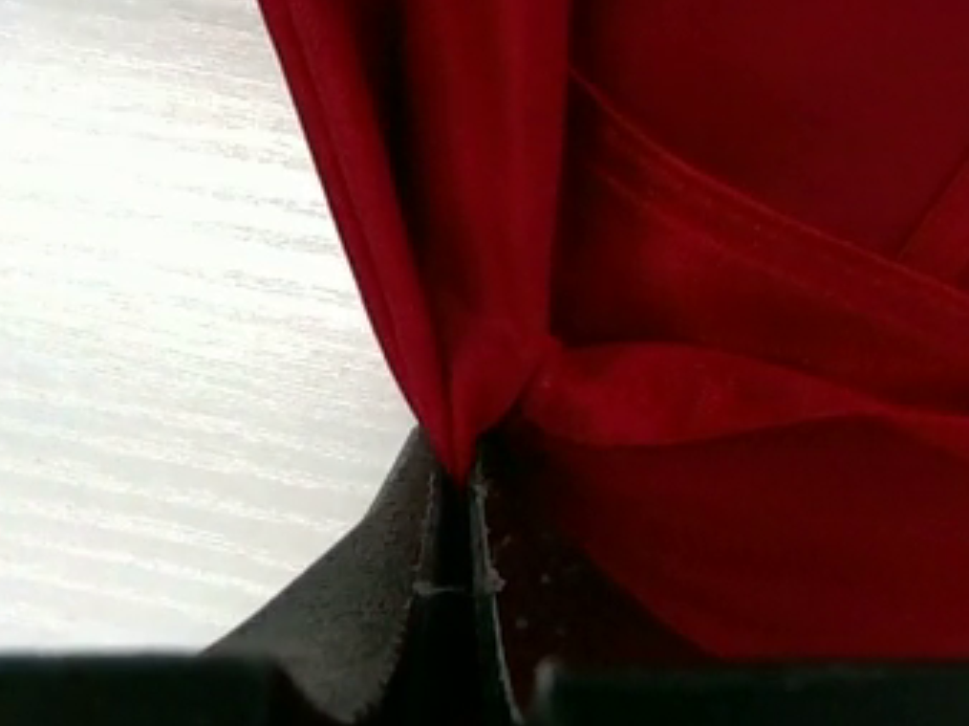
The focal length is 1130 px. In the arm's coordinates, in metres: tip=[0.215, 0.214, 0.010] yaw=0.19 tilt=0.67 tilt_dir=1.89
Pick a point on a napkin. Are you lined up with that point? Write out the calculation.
Napkin: at (936, 55)
Where the gripper would land, going straight down: (460, 460)
Offset right in the image ≈ 0.059 m
Offset up in the image ≈ 0.053 m
Image right, in the arm's axes = (cos(yaw), sin(yaw)) = (cos(0.19), sin(0.19)) = (0.982, 0.189)
Image up, in the arm's axes = (-sin(yaw), cos(yaw)) = (-0.189, 0.982)
Move = offset right × image right + offset up × image up = 0.059 × (0.982, 0.189) + 0.053 × (-0.189, 0.982) = (0.048, 0.063) m
New position = tip + move = (0.215, 0.214) + (0.048, 0.063) = (0.263, 0.277) m
Length of the move = √(0.048² + 0.063²) = 0.079 m
Lined up (within 0.02 m)? 0.079 ≥ 0.02, so no
